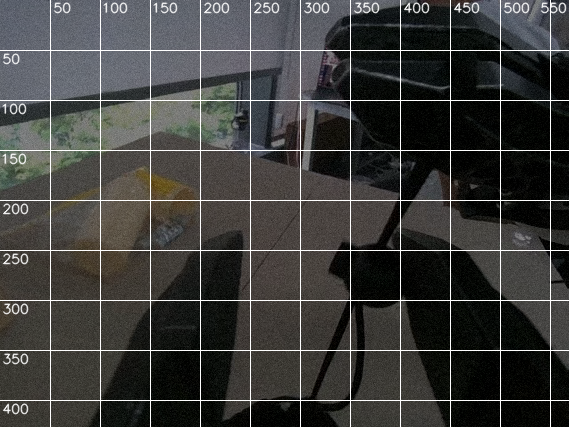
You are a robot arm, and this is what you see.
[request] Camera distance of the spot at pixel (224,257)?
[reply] 8.0 centimeters
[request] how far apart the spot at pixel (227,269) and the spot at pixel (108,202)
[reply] 36.1 centimeters
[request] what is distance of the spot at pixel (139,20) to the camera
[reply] 82.6 centimeters
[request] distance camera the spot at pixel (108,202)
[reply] 39.0 centimeters
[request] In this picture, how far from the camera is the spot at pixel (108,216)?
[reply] 37.2 centimeters
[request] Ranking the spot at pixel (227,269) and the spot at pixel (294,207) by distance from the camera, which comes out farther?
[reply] the spot at pixel (294,207)
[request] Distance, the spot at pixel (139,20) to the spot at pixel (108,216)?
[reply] 66.7 centimeters
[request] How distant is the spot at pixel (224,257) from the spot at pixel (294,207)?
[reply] 47.8 centimeters
